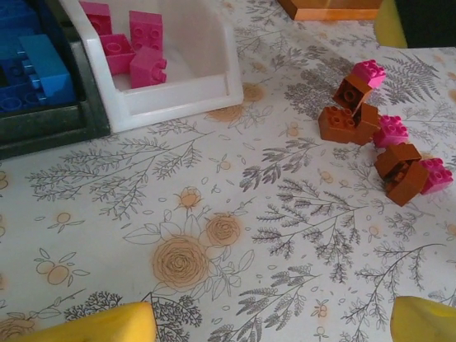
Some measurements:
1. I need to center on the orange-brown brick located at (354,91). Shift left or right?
right
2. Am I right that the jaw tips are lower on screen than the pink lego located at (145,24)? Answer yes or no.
yes
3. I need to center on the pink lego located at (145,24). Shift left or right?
left
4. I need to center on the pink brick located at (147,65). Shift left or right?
left
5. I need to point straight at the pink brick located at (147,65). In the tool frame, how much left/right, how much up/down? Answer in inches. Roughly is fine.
4 inches left; 2 inches up
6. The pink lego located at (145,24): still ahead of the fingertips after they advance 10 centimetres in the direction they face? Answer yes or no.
yes
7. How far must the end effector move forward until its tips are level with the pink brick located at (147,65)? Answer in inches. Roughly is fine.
approx. 9 inches
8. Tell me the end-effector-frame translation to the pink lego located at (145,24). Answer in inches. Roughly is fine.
5 inches left; 4 inches up; 11 inches forward
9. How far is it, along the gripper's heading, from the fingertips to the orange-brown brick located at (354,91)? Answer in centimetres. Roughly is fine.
approx. 31 centimetres
